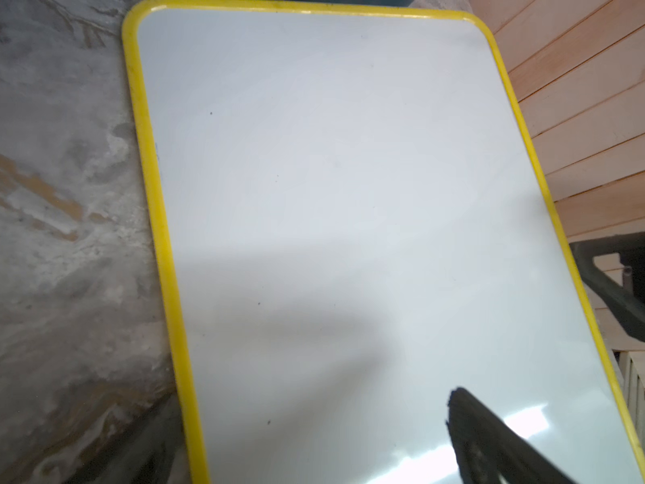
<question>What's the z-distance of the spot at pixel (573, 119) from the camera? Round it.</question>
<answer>around 47 cm</answer>
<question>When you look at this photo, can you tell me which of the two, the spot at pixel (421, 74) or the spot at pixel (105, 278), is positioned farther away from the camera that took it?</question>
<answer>the spot at pixel (421, 74)</answer>
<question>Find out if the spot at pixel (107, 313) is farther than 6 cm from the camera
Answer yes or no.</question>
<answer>yes</answer>
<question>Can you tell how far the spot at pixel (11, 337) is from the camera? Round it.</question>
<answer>around 8 cm</answer>
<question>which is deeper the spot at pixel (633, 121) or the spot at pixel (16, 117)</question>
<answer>the spot at pixel (633, 121)</answer>
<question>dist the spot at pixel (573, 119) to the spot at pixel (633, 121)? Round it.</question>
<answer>around 7 cm</answer>
